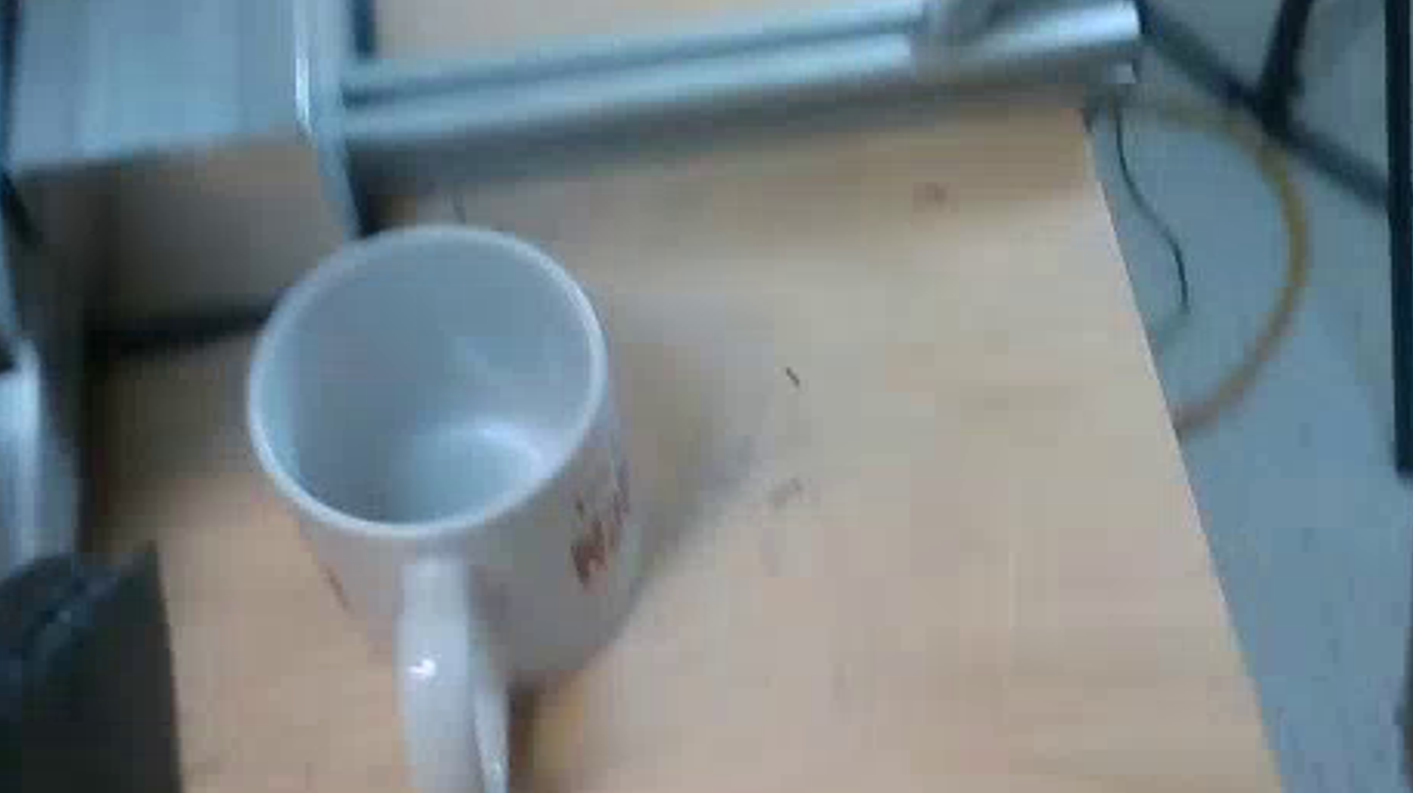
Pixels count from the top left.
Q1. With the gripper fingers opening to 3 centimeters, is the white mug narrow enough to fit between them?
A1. no

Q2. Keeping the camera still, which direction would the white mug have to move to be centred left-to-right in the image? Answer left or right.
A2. right

